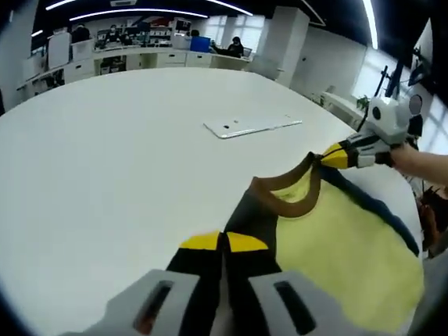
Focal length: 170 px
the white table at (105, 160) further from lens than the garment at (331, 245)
yep

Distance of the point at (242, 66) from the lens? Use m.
~2.456 m

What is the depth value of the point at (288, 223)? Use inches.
~6.4 in

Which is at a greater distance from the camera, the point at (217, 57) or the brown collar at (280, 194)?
the point at (217, 57)

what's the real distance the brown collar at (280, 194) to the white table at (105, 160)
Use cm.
~23.0 cm

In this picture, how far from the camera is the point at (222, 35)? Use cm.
~454.1 cm

